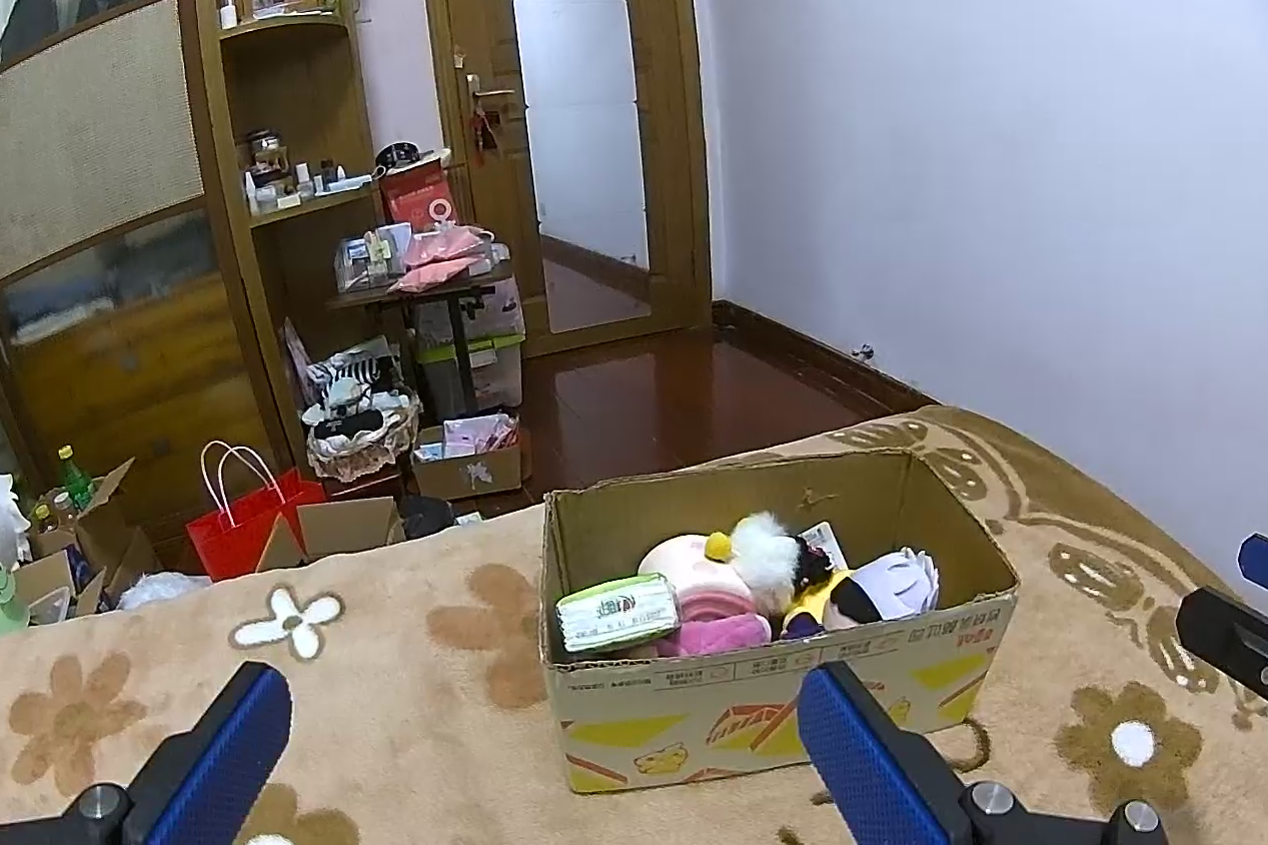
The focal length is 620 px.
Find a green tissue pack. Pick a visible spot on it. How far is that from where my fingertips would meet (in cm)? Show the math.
Where the fingertips would meet: at (545, 653), depth ≈ 13.1 cm
Green tissue pack: at (615, 611), depth ≈ 27.7 cm
Ahead = object depth - fingertip depth = 27.7 - 13.1 = 14.6 cm
Right of the fingertips ≈ 3.2 cm
Down from the fingertips ≈ 1.9 cm
Distance = sqrt(ahead^2 + right^2 + down^2) = sqrt(14.6^2 + 3.2^2 + 1.9^2) = 15.1 cm
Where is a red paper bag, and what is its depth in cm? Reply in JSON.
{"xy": [248, 530], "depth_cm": 87.3}
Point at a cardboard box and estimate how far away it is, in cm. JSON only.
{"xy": [775, 689], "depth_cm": 26.1}
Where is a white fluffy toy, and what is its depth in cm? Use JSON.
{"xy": [764, 549], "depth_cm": 34.9}
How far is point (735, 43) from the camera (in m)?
1.595
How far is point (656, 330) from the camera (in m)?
2.249
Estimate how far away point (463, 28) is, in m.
1.497
